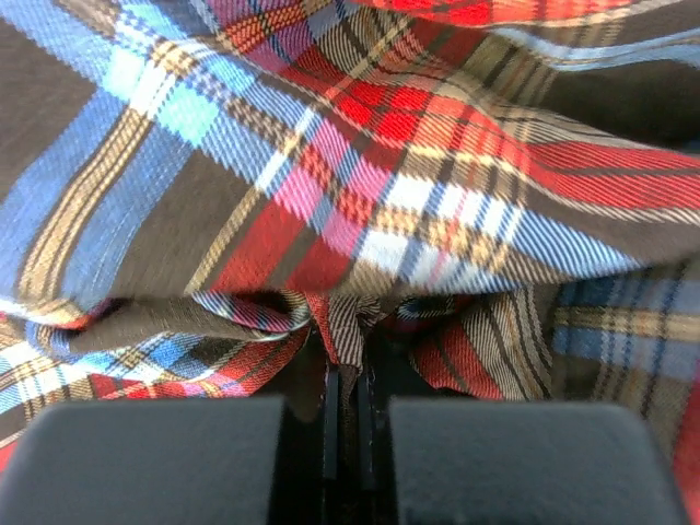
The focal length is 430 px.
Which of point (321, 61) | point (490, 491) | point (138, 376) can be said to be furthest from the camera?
point (138, 376)

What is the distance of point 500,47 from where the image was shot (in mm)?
106

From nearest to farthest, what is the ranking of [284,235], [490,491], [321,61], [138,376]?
1. [490,491]
2. [284,235]
3. [321,61]
4. [138,376]

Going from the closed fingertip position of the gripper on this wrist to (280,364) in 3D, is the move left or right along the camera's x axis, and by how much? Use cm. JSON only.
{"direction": "left", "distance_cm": 2.0}

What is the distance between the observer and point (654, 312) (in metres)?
0.090

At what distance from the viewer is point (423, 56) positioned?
109 mm

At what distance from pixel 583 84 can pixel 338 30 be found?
0.205 ft

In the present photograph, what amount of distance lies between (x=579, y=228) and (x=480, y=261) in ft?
0.068

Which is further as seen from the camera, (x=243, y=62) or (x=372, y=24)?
(x=372, y=24)

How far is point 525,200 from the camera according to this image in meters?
0.083

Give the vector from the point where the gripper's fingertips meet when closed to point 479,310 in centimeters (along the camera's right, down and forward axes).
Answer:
(3.7, -0.7, -2.8)

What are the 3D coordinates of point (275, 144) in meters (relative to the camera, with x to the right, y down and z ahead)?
(-0.014, -0.021, 0.075)

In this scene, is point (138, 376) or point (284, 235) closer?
point (284, 235)

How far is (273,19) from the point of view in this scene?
90 millimetres

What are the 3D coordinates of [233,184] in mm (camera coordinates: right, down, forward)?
(-21, -14, 75)

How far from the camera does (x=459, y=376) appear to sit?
4.84 inches

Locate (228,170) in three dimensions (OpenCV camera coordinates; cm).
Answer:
(-2.2, -1.7, 7.4)

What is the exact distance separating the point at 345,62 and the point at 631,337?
92mm

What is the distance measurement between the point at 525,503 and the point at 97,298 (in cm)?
7.5

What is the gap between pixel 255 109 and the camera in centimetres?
7.5

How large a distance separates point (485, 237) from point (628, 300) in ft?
0.136

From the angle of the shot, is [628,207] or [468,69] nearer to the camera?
[628,207]

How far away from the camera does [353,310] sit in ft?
0.343

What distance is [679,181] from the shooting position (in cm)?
8.5

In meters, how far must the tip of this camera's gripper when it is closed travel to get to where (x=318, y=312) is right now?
0.051

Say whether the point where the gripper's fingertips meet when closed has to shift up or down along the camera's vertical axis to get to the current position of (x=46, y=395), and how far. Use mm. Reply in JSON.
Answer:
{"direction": "down", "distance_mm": 23}

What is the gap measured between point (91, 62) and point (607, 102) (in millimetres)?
114
